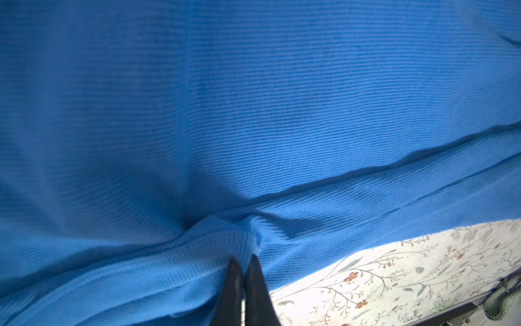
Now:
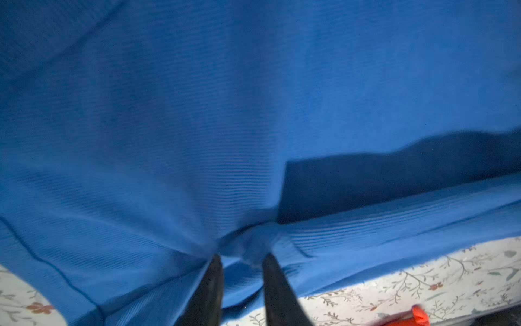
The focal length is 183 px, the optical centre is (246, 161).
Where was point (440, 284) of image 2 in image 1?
[365, 302]
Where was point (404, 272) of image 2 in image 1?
[333, 290]
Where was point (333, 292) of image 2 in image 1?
hidden
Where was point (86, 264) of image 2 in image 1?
out of view
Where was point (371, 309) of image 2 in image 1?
out of view
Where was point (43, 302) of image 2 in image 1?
out of view
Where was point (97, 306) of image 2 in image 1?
out of view
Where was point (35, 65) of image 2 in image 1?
out of view
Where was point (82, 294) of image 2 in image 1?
out of view
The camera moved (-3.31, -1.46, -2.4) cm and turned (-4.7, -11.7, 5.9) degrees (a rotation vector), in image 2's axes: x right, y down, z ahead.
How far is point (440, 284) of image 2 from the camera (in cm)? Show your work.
Same point in image 1: (365, 302)
Lens distortion: small, but non-square pixels can throw off triangulation
Depth ≈ 22.3 cm
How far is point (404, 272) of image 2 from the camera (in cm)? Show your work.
Same point in image 1: (333, 290)
Lens distortion: small, but non-square pixels can throw off triangulation
Depth ≈ 20.0 cm
